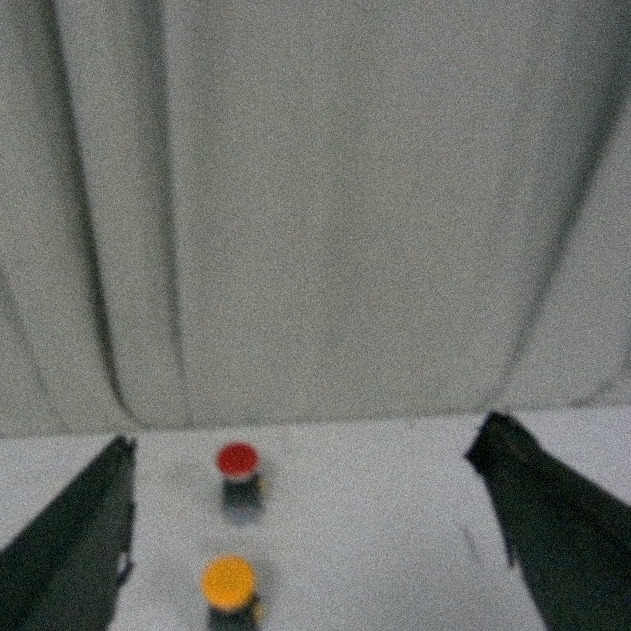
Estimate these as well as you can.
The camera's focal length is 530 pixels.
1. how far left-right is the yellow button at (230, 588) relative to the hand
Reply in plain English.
Centering the tool tip on the yellow button at (230, 588) calls for a sideways translation of 0.017m to the left.
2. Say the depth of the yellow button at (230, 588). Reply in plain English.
The distance between the lens and the yellow button at (230, 588) is 0.367m.
